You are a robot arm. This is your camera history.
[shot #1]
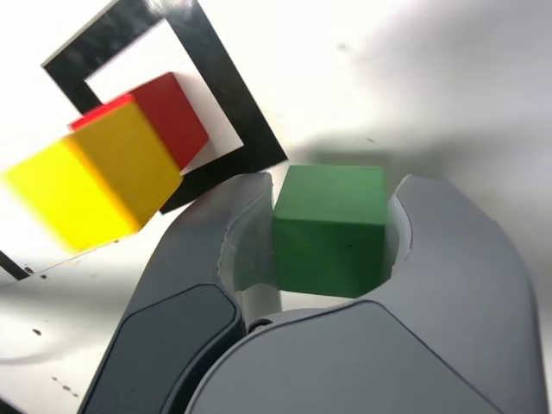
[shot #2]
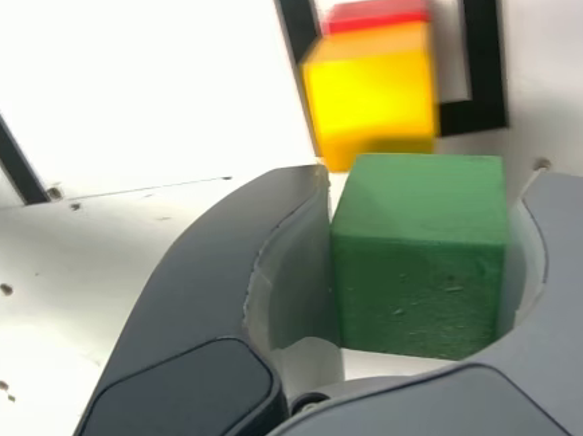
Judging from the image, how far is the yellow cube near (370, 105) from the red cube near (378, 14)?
5.2 centimeters.
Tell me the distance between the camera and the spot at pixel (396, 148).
17.5 centimeters.
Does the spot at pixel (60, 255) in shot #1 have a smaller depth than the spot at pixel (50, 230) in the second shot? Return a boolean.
True
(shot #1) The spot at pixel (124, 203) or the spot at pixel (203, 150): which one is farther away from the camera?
The spot at pixel (203, 150).
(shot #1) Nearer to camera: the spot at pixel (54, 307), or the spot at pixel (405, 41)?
The spot at pixel (405, 41).
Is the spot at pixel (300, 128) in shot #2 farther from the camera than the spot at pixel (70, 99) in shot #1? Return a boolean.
True
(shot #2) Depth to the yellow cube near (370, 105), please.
16.9 centimeters.
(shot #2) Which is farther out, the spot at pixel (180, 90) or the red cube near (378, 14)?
The spot at pixel (180, 90).
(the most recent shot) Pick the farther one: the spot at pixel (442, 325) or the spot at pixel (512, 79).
The spot at pixel (512, 79).
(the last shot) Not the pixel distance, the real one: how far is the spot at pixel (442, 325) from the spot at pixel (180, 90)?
20.1 centimeters.
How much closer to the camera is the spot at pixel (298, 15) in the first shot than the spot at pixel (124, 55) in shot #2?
12.2 centimeters.
